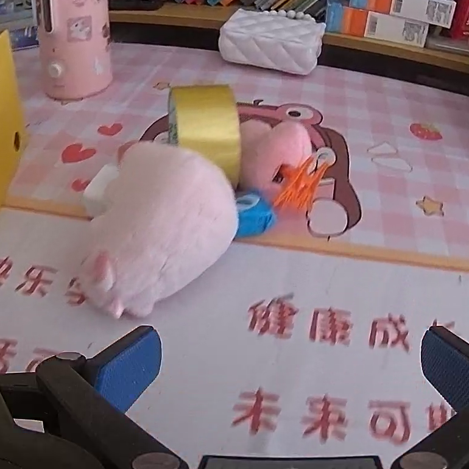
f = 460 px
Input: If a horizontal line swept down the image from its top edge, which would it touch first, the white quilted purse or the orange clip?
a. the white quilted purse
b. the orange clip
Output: a. the white quilted purse
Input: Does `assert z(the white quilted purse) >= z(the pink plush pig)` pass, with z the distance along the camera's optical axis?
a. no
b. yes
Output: b. yes
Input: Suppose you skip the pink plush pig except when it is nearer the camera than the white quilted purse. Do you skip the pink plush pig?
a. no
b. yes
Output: a. no
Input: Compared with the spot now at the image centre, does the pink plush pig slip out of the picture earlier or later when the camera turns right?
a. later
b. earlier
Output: b. earlier
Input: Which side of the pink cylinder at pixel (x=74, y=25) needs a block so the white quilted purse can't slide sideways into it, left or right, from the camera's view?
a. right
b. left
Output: a. right
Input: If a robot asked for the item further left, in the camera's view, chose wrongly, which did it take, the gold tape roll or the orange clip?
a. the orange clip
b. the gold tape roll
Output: a. the orange clip
